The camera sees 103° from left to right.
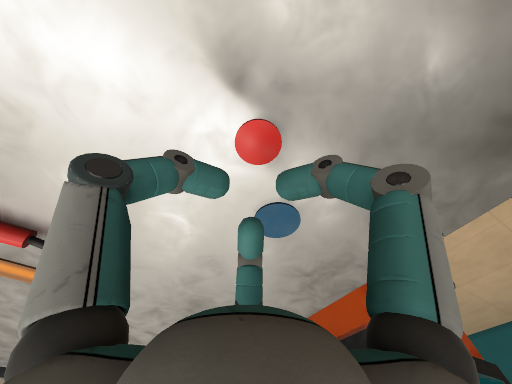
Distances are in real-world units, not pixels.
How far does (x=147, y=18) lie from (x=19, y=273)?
506mm

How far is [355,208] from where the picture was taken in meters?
0.29

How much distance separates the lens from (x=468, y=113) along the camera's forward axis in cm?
21.7

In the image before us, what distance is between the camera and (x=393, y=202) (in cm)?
7.9

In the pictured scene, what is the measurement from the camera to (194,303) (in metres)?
0.45

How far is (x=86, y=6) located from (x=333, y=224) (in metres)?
0.36

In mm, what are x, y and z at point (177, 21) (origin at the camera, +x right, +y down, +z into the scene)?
(-67, -146, 174)

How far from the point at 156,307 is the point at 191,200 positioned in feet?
1.10

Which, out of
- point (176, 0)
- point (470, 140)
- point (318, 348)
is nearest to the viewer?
point (318, 348)

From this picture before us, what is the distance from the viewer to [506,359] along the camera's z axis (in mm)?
2189

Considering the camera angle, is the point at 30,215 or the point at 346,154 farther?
the point at 30,215

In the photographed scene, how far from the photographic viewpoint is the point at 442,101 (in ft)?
0.69

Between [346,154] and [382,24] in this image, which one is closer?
[382,24]

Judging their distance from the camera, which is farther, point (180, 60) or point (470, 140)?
point (470, 140)

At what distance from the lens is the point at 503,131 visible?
0.748 ft

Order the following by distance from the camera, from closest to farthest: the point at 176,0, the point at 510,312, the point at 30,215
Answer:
the point at 176,0 → the point at 30,215 → the point at 510,312

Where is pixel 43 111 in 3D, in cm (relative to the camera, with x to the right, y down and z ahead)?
(-22.6, -8.6, 21.6)

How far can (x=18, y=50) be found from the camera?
0.609ft

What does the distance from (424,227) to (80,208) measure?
0.12 meters

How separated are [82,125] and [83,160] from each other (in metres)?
0.20

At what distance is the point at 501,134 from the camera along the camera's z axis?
230 mm

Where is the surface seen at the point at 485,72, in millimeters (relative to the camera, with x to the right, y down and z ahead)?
(220, -115, 195)

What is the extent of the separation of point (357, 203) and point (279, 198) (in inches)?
7.12
